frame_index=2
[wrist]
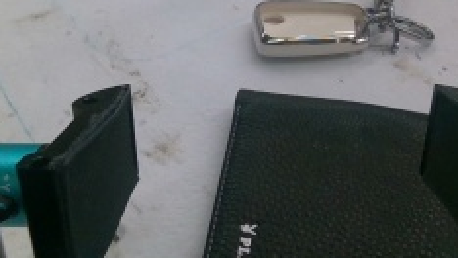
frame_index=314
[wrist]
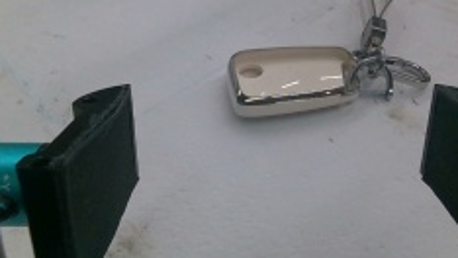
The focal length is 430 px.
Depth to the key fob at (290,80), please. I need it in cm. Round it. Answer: About 21 cm.
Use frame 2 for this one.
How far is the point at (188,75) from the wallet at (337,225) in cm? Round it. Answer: About 12 cm.
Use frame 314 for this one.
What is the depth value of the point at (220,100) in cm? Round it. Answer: About 22 cm.
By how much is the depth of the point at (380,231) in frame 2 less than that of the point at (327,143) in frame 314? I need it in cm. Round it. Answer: 4 cm.
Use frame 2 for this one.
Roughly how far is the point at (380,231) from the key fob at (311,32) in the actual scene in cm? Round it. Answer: About 12 cm.
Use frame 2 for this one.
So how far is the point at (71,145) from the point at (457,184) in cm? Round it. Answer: About 8 cm.
